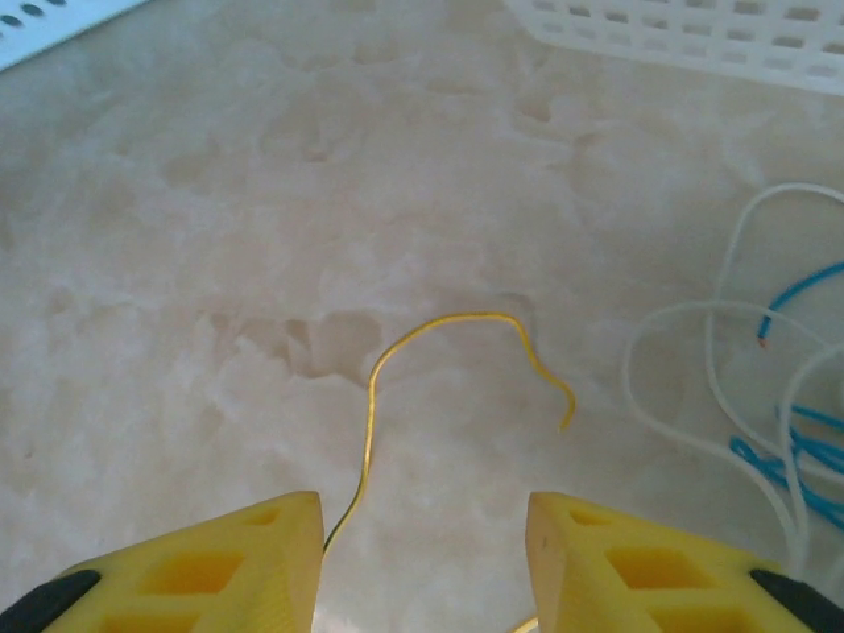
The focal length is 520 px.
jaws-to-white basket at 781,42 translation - Right by 8.7 centimeters / up by 7.9 centimeters / forward by 7.3 centimeters
